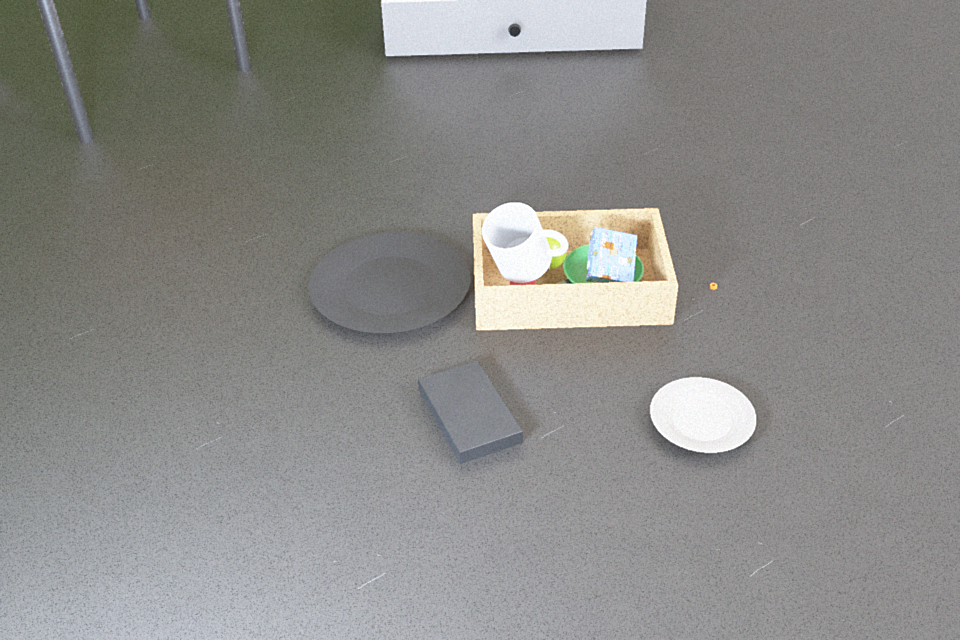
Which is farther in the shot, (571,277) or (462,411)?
(571,277)

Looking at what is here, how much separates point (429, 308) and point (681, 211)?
1.644 feet

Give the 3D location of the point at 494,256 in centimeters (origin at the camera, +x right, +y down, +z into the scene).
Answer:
(2.2, -9.5, 161.3)

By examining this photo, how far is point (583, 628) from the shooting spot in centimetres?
124.3

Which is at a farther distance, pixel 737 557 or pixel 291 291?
pixel 291 291

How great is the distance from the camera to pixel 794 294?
5.546ft

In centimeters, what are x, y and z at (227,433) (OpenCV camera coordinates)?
(-34.9, 15.7, 148.8)

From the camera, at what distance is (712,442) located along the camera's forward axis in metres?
1.447

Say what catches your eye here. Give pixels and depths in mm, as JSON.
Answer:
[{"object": "mug", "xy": [513, 233], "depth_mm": 1674}, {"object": "box", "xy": [611, 256], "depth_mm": 1659}]

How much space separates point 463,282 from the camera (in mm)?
1709

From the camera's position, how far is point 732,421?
148.0 centimetres

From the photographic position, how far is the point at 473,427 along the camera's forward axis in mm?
1454

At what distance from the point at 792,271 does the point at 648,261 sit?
0.230 metres

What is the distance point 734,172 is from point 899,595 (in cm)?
90.7

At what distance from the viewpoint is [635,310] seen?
1.623m

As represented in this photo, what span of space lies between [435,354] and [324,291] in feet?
0.743

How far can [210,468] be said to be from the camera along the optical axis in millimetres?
1440

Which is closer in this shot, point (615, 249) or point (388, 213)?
point (615, 249)
